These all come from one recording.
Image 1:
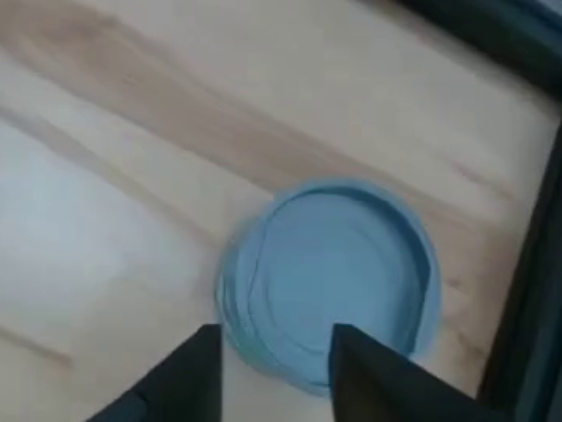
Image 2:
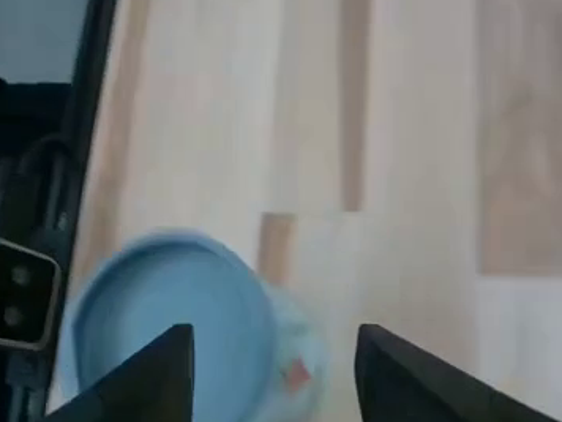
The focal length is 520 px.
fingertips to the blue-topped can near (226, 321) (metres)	0.029
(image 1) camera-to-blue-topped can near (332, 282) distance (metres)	0.160
